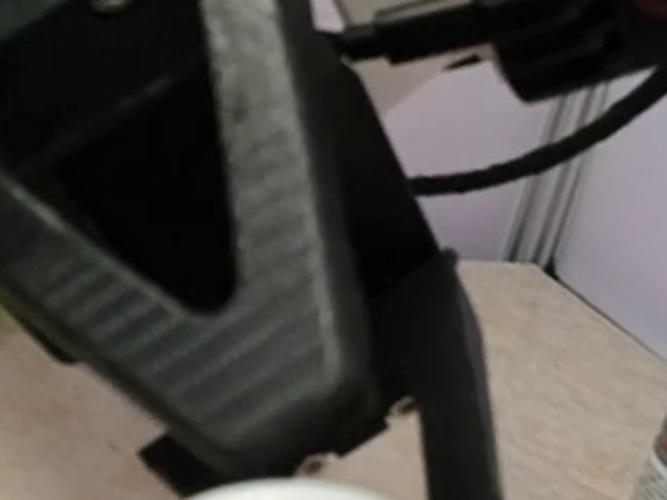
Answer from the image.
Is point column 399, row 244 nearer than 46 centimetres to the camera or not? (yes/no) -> yes
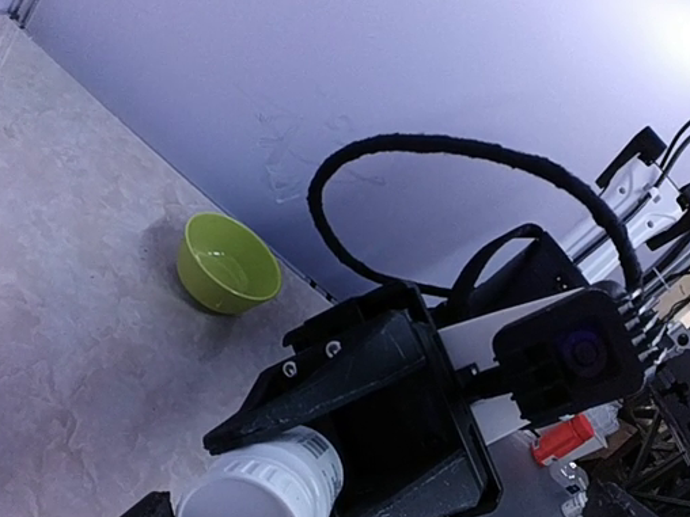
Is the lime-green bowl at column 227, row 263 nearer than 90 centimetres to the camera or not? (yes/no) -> yes
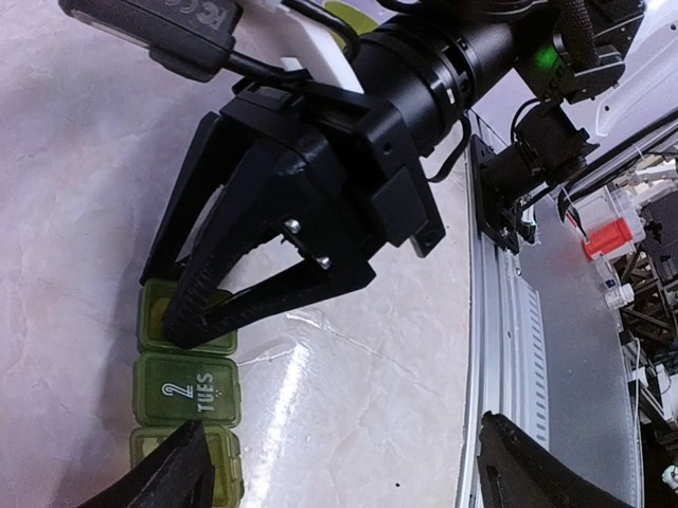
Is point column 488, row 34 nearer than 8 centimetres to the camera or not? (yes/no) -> no
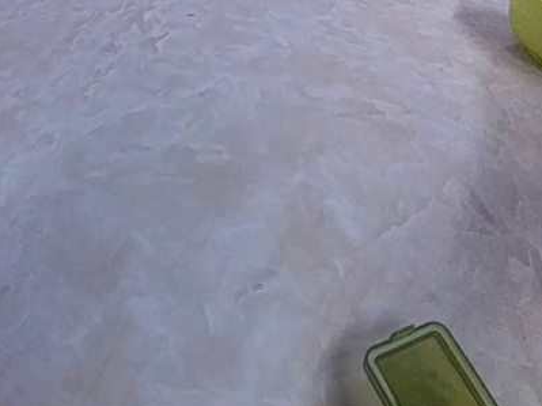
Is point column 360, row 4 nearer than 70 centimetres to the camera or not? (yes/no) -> yes
